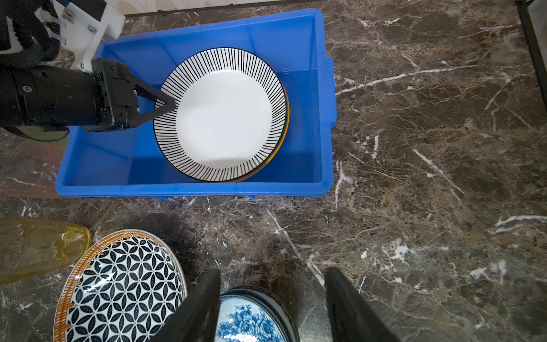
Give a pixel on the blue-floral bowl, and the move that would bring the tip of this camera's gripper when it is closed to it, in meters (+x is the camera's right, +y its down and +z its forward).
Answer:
[248, 323], offset (-0.028, 0.119, 0.131)

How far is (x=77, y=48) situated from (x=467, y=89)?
1.747 ft

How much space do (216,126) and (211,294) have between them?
0.279m

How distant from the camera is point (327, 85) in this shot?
231 mm

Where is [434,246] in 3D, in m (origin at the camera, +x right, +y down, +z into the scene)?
(0.214, 0.097, 0.255)

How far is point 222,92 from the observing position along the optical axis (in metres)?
0.329

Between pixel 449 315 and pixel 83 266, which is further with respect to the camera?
pixel 83 266

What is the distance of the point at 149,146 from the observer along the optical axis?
14.13 inches

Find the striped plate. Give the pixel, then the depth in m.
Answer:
[225, 115], 0.326 m

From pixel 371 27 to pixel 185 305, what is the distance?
1.527ft

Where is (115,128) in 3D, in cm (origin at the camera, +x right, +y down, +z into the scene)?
(-19.0, -4.6, 22.9)

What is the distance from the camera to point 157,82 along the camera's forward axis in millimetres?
388

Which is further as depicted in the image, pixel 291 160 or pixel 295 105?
pixel 295 105

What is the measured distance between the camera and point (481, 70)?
0.305 meters

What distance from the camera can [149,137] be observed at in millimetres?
365

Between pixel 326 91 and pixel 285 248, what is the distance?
209mm

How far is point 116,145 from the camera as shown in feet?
1.082

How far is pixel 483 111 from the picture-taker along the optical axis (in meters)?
0.289

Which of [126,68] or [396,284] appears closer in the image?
[126,68]
